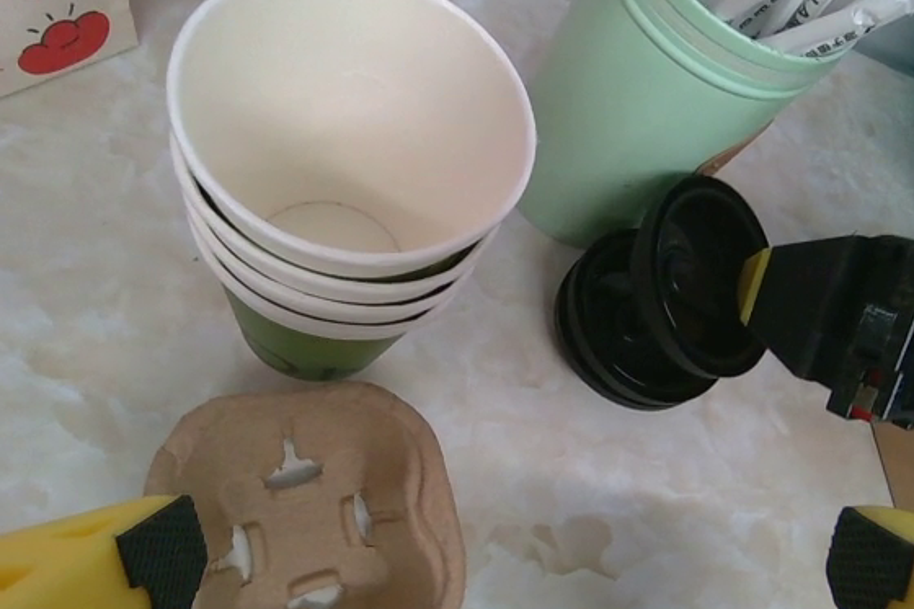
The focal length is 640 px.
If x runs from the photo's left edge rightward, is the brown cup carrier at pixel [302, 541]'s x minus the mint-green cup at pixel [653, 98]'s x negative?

yes

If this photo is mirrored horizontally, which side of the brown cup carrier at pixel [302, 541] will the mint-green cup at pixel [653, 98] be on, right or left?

left

